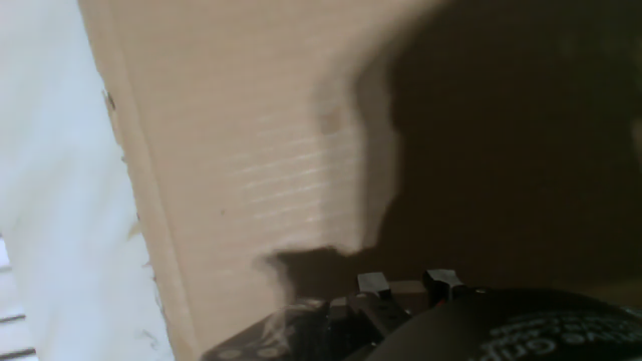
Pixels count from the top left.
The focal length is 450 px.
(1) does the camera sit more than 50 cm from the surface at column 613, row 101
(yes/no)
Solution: No.
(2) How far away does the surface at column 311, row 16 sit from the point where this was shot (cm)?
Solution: Approximately 22.0 cm.
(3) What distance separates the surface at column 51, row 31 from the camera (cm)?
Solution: Approximately 22.6 cm.
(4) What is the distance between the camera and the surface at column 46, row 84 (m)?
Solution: Approximately 0.227 m.
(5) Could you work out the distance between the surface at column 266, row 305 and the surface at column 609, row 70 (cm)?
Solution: Approximately 20.3 cm.
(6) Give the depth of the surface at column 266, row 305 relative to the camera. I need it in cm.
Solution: Approximately 22.8 cm.
